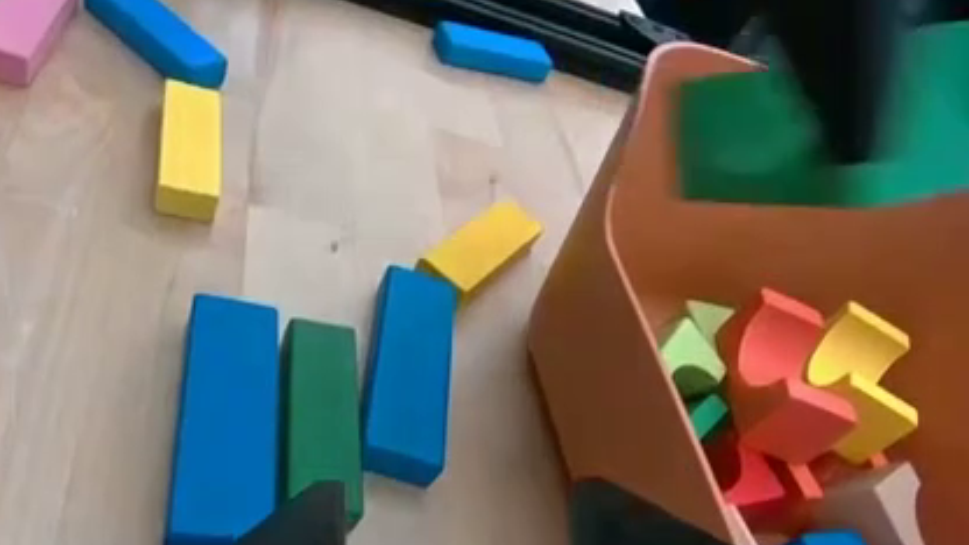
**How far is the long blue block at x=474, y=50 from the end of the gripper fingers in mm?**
~408 mm

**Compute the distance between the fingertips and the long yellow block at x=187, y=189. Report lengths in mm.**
~219 mm

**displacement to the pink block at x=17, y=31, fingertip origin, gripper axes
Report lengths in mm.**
left by 162 mm, up by 83 mm and forward by 245 mm

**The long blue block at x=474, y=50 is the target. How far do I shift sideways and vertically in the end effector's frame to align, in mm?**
right by 43 mm and up by 84 mm

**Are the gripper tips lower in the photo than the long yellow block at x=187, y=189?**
yes

